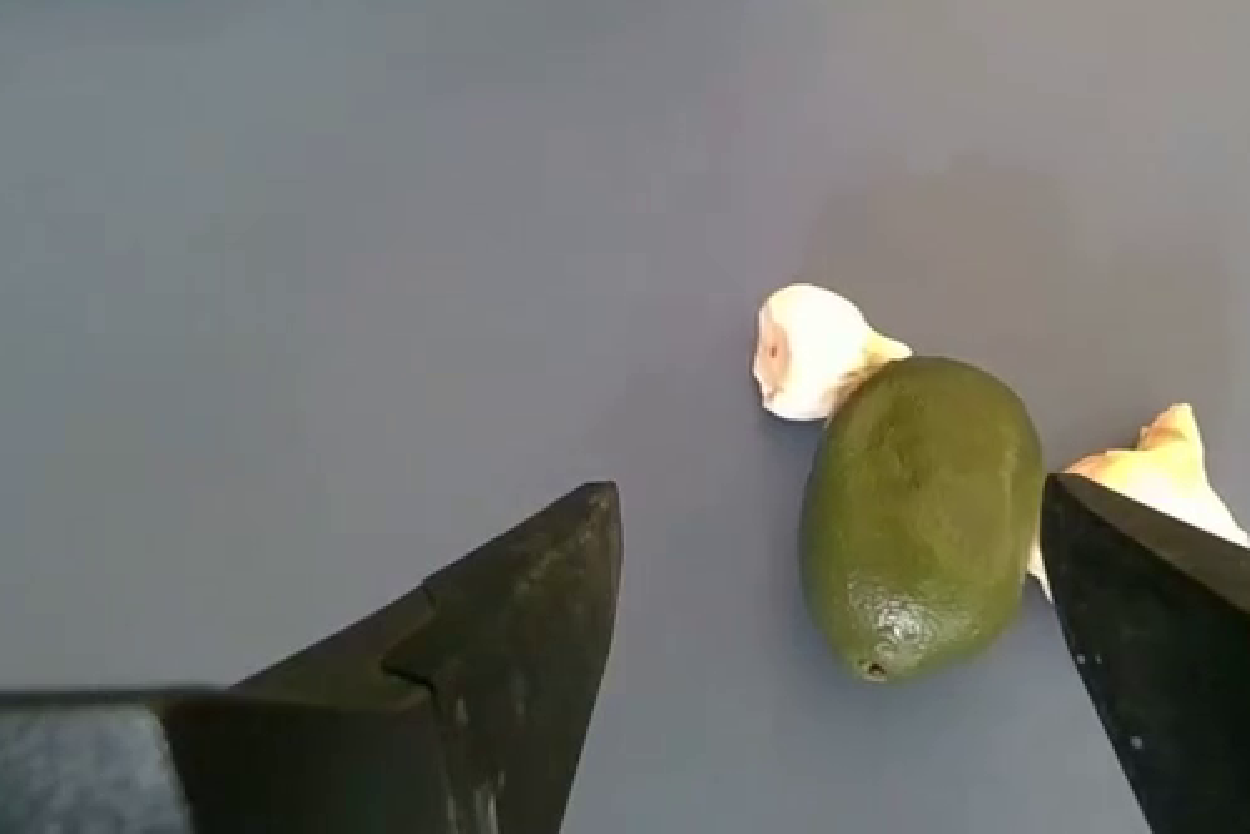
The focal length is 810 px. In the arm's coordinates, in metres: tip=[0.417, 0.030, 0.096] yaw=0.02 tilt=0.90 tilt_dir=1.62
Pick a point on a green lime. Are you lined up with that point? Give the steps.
Green lime: at (920, 514)
Spot straight below the gripper: (811, 637)
Gap right in the image ≈ 0.021 m
Gap up in the image ≈ 0.018 m
Image right, in the arm's axes = (cos(yaw), sin(yaw)) = (cos(0.02), sin(0.02)) = (1.000, 0.020)
Image up, in the arm's axes = (-sin(yaw), cos(yaw)) = (-0.020, 1.000)
Move = gap right * image right + gap up * image up = 0.021 * (1.000, 0.020) + 0.018 * (-0.020, 1.000) = (0.021, 0.018) m
Goal = tip + move = (0.417, 0.030) + (0.021, 0.018) = (0.438, 0.048) m
Length of the move = sqrt(0.021^2 + 0.018^2) = 0.028 m
Lined up (within 0.02 m)? 0.028 >= 0.02, so no
